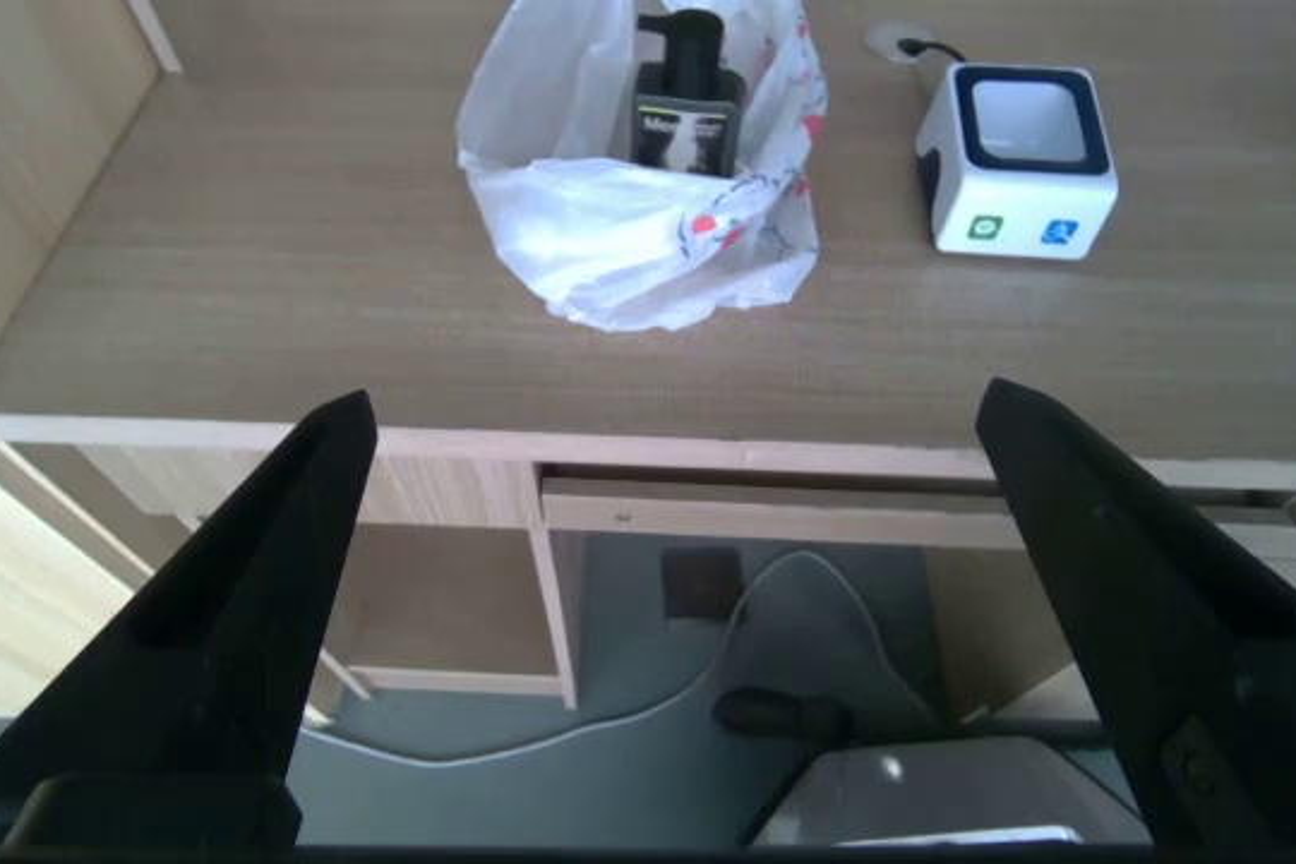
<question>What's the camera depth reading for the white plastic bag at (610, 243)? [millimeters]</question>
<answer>The white plastic bag at (610, 243) lies at roughly 432 mm from the camera.</answer>
